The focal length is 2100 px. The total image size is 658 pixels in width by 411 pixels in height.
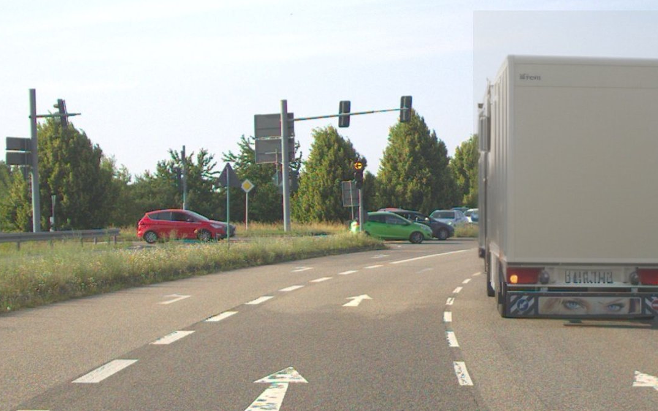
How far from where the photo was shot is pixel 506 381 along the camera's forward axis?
64.1 feet

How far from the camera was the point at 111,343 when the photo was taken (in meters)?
25.3

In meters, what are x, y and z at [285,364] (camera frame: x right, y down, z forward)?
(-0.45, 1.64, 21.77)

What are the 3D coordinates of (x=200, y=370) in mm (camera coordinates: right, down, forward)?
(-1287, 1637, 20928)

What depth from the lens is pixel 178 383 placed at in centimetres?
1936

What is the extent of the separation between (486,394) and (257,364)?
407cm

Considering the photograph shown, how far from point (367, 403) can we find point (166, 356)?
5965 mm

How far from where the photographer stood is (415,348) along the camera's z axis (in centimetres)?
2445

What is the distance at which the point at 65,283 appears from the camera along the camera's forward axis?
127 ft

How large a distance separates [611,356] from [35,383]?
718 cm

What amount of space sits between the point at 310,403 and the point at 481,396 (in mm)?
1588

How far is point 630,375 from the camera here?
20.5 m

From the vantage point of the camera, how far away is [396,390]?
61.5 feet

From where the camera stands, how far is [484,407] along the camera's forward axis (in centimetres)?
1690

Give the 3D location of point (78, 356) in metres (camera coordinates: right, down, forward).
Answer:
(-2.74, 1.64, 22.94)

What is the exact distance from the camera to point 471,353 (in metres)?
23.6

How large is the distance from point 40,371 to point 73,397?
309cm
